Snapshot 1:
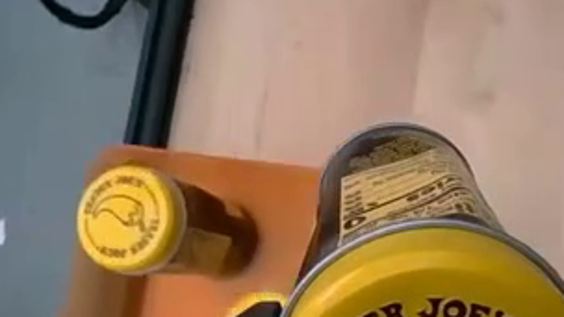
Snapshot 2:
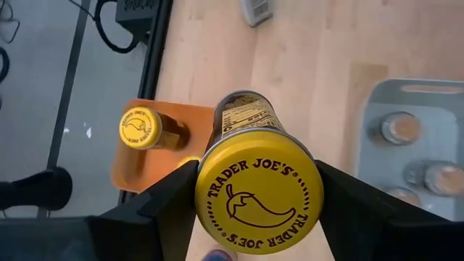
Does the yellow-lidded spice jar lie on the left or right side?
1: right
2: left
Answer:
2
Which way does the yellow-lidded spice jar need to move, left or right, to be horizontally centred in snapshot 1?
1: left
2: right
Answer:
2
